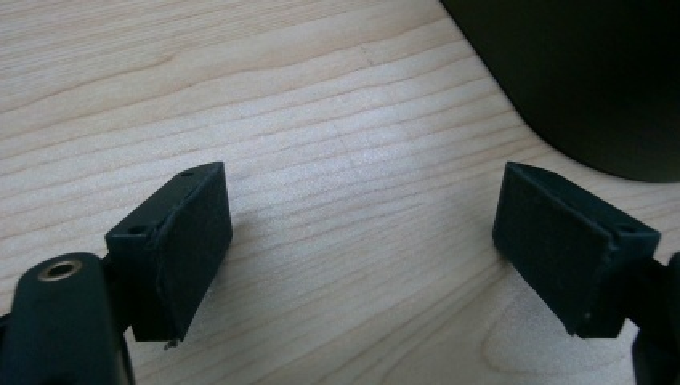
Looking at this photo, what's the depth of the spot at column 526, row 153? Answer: 11.4 centimeters
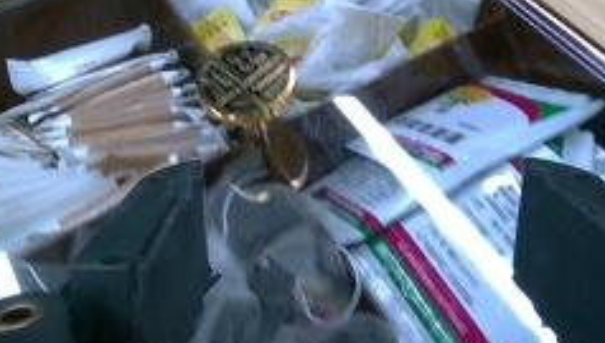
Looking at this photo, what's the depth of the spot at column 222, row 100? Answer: 17.7 centimeters
